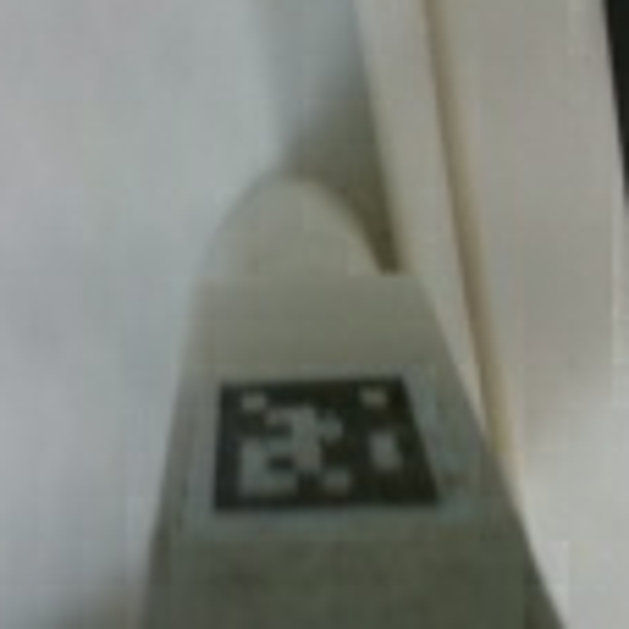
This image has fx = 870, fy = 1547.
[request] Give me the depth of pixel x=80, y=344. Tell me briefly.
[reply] 5.6 in, roughly.
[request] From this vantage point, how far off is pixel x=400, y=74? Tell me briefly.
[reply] It's roughly 4.6 in from the lens.
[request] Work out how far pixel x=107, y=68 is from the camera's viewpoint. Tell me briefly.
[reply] Looks like 5.4 in.
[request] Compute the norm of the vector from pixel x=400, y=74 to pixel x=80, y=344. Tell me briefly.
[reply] I'd say 2.4 in.
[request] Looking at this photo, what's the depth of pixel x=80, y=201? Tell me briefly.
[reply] Maybe 5.5 in.
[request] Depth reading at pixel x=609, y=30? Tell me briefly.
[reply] The camera is 5.8 in from pixel x=609, y=30.
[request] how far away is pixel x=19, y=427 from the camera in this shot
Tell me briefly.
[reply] 5.7 in from the camera.
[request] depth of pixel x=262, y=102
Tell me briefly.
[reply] Depth: 5.5 in.
